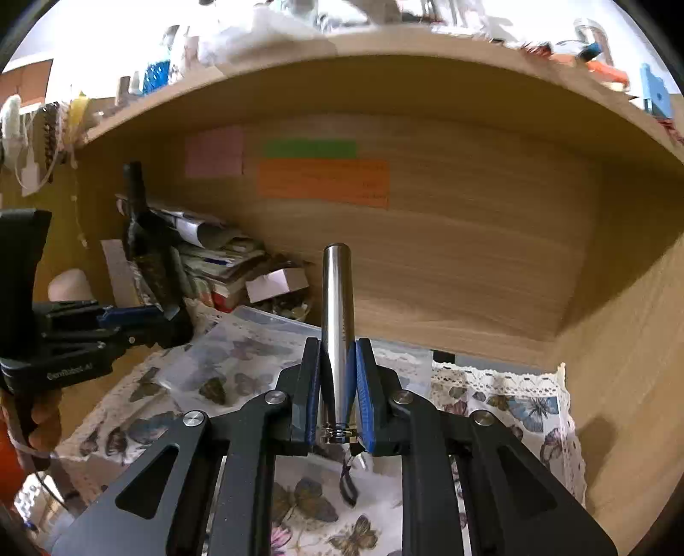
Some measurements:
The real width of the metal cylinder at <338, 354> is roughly 1.5cm.
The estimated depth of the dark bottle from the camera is 29.1cm.
